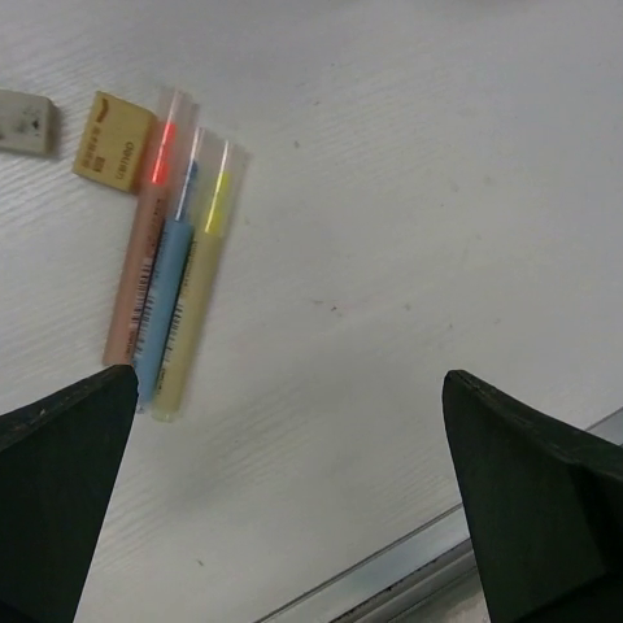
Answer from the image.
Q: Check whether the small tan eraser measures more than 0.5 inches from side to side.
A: Yes
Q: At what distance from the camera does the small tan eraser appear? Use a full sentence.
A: The camera sees the small tan eraser at a depth of 7.5 inches.
